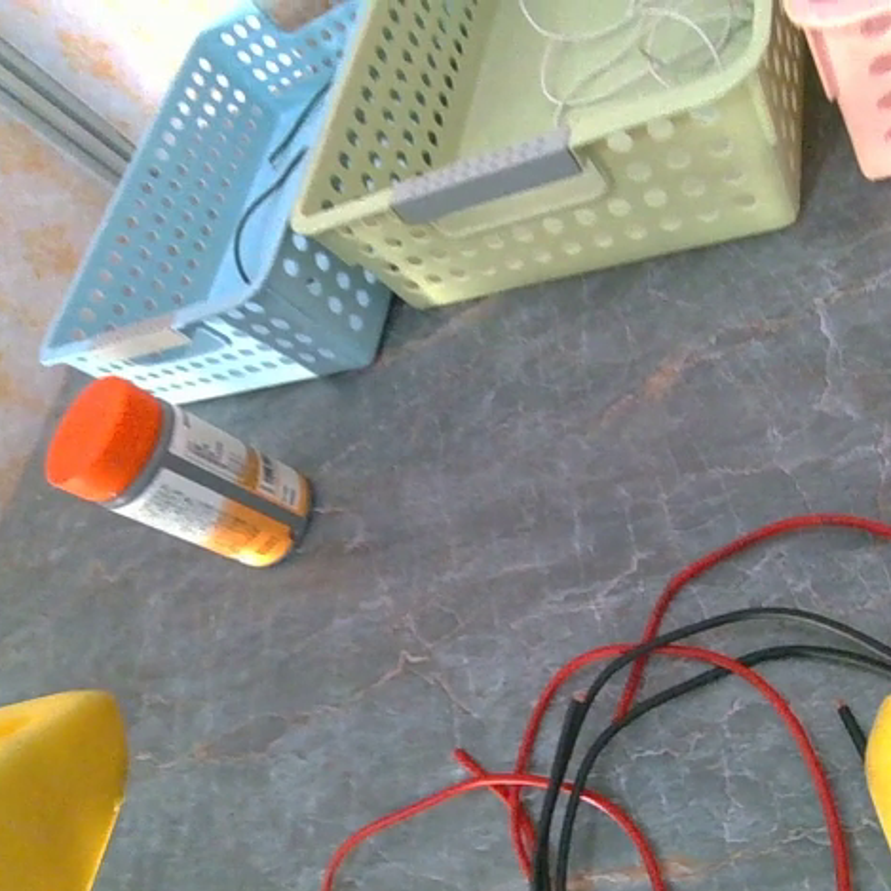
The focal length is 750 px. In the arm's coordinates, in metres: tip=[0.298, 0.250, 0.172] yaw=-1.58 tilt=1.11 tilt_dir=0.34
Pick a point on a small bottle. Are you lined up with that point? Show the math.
Small bottle: pixel (132, 454)
Spot straight below the gripper: (815, 816)
Offset right in the image ≈ -0.209 m
Offset up in the image ≈ 0.134 m
Image right, in the arm's axes = (cos(yaw), sin(yaw)) = (cos(-1.58), sin(-1.58)) = (-0.009, -1.000)
Image up, in the arm's axes = (-sin(yaw), cos(yaw)) = (1.000, -0.009)
Move = offset right × image right + offset up × image up = -0.209 × (-0.009, -1.000) + 0.134 × (1.000, -0.009) = (0.136, 0.208) m
Goal = tip + move = (0.298, 0.250) + (0.136, 0.208) = (0.434, 0.458) m
Distance to move = √(0.136² + 0.208²) = 0.249 m
Lined up (within 0.02 m)? 0.249 ≥ 0.02, so no
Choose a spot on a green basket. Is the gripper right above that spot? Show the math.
Green basket: pixel (447, 185)
Spot straight below the gripper: (815, 816)
Offset right in the image ≈ -0.064 m
Offset up in the image ≈ 0.207 m
Image right, in the arm's axes = (cos(yaw), sin(yaw)) = (cos(-1.58), sin(-1.58)) = (-0.009, -1.000)
Image up, in the arm's axes = (-sin(yaw), cos(yaw)) = (1.000, -0.009)
Move = offset right × image right + offset up × image up = -0.064 × (-0.009, -1.000) + 0.207 × (1.000, -0.009) = (0.208, 0.062) m
Goal = tip + move = (0.298, 0.250) + (0.208, 0.062) = (0.506, 0.312) m
Distance to move = √(0.208² + 0.062²) = 0.217 m
Lined up (within 0.02 m)? 0.217 ≥ 0.02, so no
